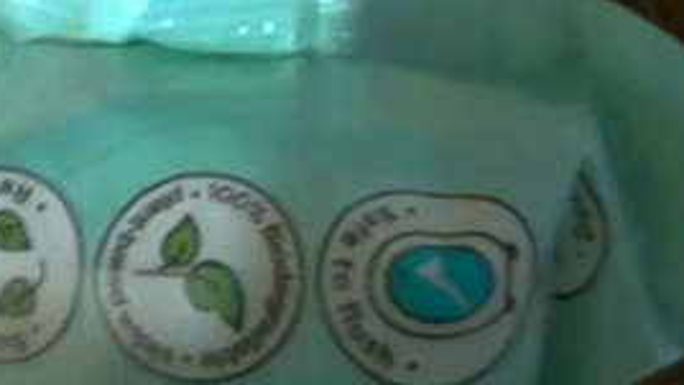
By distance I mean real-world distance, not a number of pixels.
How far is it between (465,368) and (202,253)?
2.2cm

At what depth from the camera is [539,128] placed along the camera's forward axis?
75mm

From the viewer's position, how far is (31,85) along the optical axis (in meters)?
0.070

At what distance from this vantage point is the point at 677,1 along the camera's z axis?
0.314 feet

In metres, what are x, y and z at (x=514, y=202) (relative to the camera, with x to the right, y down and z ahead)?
(0.014, 0.001, 0.069)

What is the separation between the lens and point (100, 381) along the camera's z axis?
63mm

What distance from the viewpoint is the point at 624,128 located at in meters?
0.090

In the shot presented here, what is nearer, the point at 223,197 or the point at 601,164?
the point at 223,197

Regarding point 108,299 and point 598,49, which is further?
point 598,49

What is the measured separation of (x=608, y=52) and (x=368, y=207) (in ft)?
0.122

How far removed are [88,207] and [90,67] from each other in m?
0.014

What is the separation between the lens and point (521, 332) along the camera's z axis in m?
0.068

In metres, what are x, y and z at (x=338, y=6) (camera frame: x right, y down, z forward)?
(-0.001, -0.017, 0.076)

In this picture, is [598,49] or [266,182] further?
[598,49]

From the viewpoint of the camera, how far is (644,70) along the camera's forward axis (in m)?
0.090

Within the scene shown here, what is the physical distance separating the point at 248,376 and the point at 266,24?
0.103ft

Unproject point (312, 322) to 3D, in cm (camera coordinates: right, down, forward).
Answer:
(-0.2, 1.0, 6.5)

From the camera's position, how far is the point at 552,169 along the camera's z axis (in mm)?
74

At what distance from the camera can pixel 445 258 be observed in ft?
0.217

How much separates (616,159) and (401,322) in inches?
1.49

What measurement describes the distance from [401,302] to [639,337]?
1.84 inches
